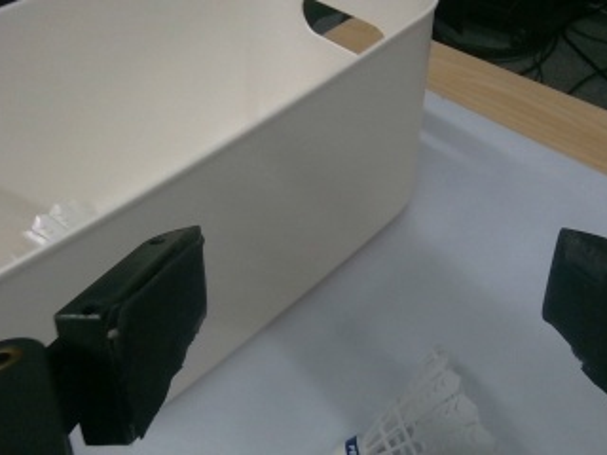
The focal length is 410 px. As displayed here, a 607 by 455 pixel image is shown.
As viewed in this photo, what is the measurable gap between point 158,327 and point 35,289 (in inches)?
3.10

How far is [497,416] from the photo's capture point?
0.674 feet

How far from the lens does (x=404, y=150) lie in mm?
229

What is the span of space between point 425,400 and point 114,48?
27.6 centimetres

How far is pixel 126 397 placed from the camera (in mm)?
64

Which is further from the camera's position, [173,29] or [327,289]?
[173,29]

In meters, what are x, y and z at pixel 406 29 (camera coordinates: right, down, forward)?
(0.043, -0.082, 0.166)

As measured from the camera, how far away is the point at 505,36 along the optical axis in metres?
1.45

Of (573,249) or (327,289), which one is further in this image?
(327,289)

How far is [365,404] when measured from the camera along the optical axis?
0.22 meters

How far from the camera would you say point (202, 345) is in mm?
213

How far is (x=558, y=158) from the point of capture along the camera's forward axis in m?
0.30

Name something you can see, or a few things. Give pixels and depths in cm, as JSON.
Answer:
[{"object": "wood strip", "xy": [575, 133], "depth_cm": 34.0}, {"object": "shuttlecock", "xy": [416, 418], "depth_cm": 17.2}]

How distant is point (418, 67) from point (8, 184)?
0.26 meters

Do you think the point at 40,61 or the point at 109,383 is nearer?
the point at 109,383

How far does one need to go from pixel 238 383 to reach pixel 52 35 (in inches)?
9.03

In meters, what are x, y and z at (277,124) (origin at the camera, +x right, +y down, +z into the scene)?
(-0.009, -0.037, 0.148)

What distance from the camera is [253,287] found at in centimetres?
20.8
